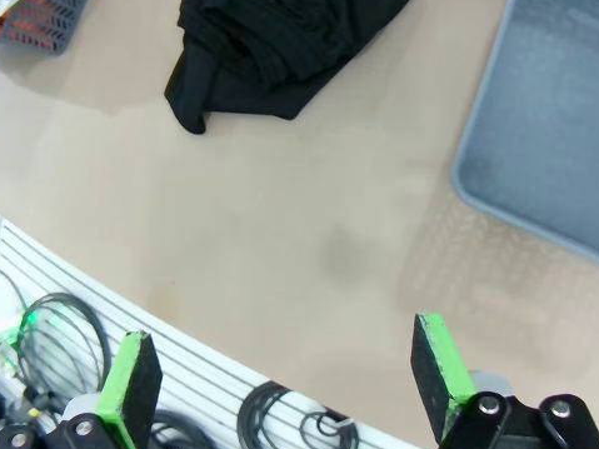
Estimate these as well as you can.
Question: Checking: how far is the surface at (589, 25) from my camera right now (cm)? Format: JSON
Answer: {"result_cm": 37.2}

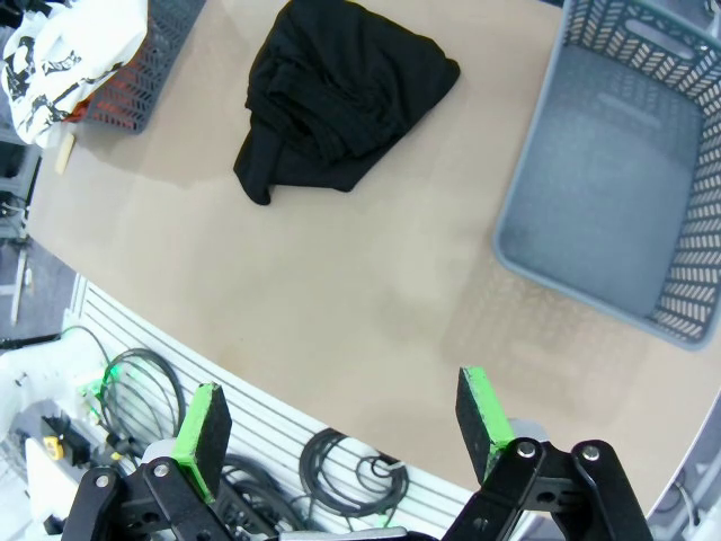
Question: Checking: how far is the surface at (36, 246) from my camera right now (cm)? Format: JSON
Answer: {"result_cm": 185.5}

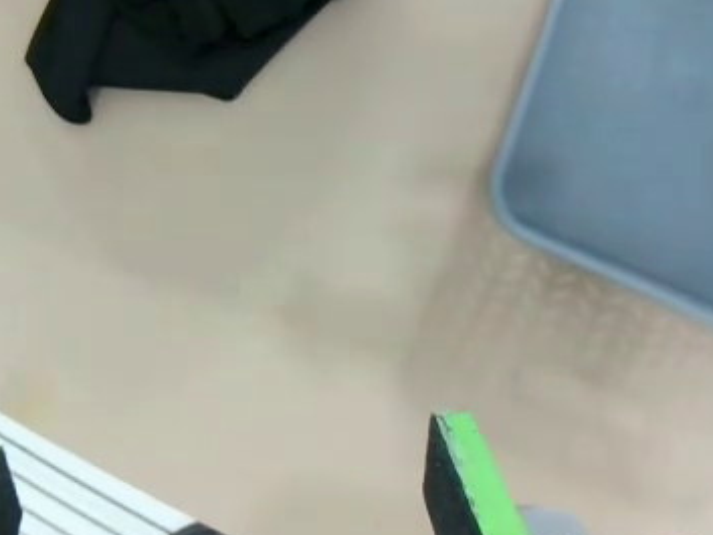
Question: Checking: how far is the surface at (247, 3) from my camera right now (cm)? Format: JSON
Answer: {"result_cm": 41.5}

